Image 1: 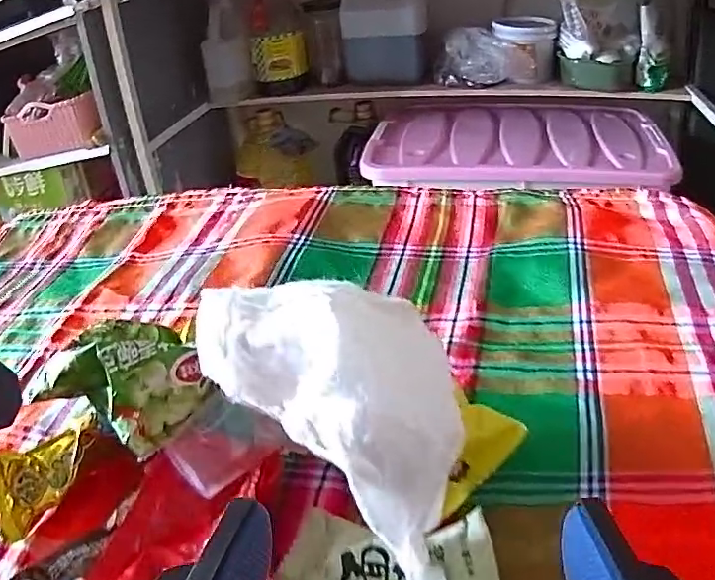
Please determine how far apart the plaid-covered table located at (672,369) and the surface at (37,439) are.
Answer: 29.3 centimeters
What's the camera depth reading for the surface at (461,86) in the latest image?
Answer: 111.9 centimeters
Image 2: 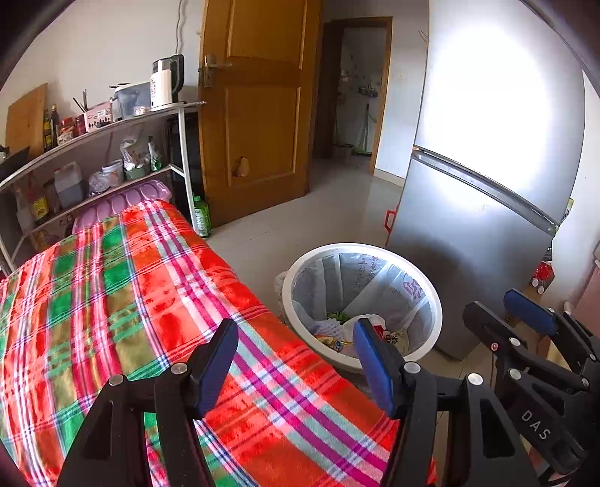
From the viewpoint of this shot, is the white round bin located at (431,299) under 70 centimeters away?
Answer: yes
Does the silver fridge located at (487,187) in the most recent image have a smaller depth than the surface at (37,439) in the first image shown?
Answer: no
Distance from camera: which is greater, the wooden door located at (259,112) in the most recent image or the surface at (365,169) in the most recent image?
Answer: the surface at (365,169) in the most recent image
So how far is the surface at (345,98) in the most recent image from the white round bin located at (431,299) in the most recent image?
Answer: 336.1 centimeters
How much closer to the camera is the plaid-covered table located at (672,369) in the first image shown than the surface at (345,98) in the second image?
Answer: 239.1 centimeters
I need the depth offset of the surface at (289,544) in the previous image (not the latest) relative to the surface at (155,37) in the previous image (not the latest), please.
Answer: -85.8 centimeters
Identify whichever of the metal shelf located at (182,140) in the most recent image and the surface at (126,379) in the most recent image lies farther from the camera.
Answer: the metal shelf located at (182,140) in the most recent image
